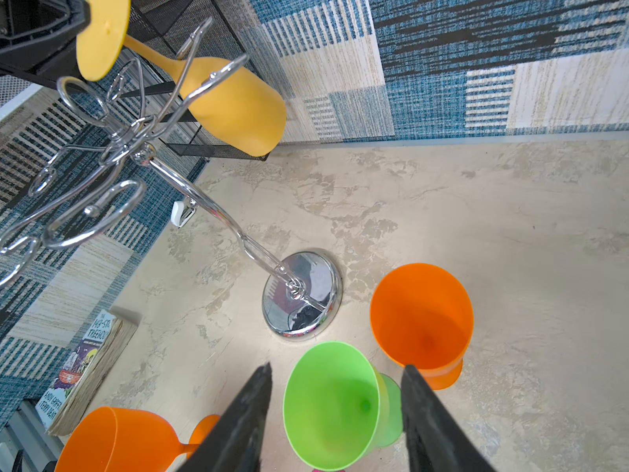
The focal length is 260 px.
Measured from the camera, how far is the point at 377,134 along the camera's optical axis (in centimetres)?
59.7

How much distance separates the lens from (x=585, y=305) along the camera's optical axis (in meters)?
0.290

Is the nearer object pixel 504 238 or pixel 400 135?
pixel 504 238

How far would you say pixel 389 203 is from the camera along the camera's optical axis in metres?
0.484

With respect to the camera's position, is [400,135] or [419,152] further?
[400,135]

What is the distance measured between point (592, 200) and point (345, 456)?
0.437 m

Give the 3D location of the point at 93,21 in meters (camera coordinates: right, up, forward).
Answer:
(-0.164, 0.151, 0.211)

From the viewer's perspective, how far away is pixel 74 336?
713mm

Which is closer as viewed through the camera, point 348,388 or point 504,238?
point 348,388

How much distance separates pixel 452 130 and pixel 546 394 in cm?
43.4

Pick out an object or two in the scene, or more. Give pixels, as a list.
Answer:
- wine glass rack (301, 286)

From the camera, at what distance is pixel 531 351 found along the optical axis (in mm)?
294

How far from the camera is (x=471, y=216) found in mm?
403

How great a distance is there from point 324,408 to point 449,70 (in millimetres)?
503

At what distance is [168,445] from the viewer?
336mm

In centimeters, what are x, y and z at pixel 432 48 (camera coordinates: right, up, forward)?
(19.4, 28.7, 41.4)

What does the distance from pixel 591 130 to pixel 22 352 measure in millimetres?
1198

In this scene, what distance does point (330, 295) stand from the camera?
1.384 ft
